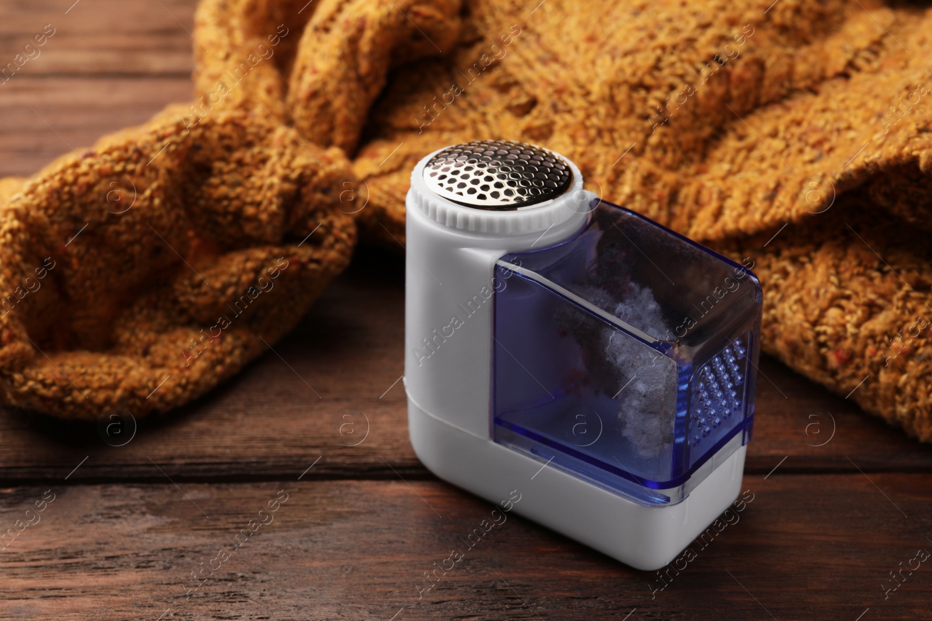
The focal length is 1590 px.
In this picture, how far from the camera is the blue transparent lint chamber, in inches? 13.9 inches.
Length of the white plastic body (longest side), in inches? 4.0 inches.
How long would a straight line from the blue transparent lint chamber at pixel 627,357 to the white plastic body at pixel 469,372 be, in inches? 1.7 inches.
